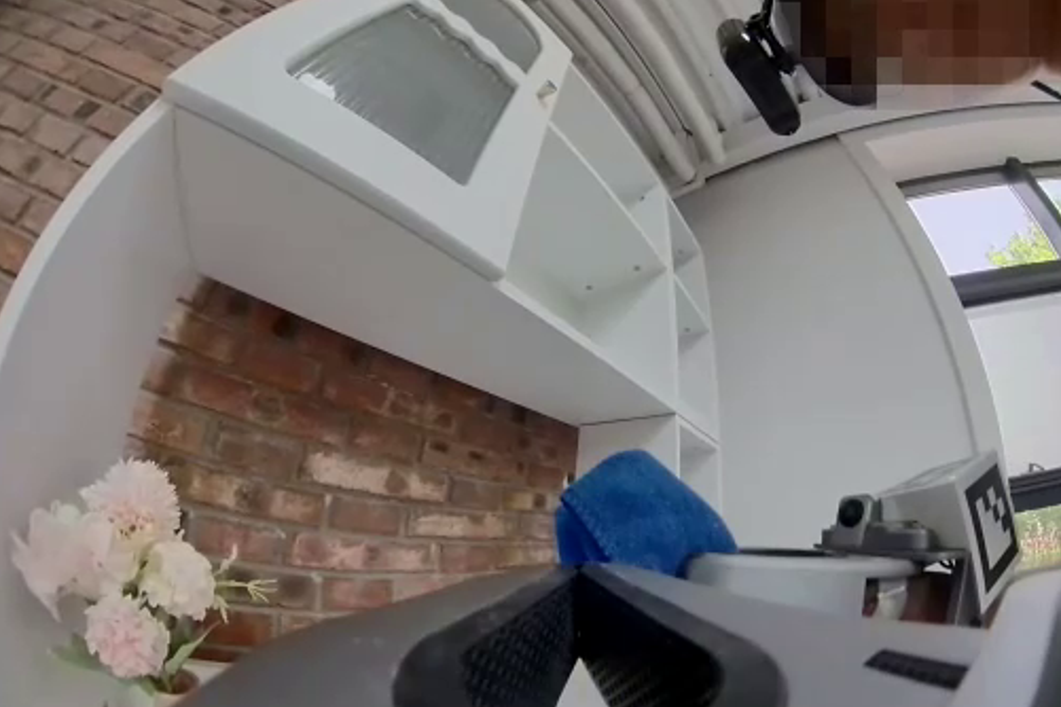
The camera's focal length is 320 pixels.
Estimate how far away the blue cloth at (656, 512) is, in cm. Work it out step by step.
True size ≈ 7.4 cm
Endpoints: (561, 503), (721, 519)
Apparent size = √((721 - 561)² + (519 - 503)²) = 161 px
Distance = focal length × true size / apparent size = 320 × 7.4 / 161 = 14.7 cm
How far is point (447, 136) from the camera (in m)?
0.230
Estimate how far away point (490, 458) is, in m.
0.610
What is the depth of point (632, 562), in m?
0.121
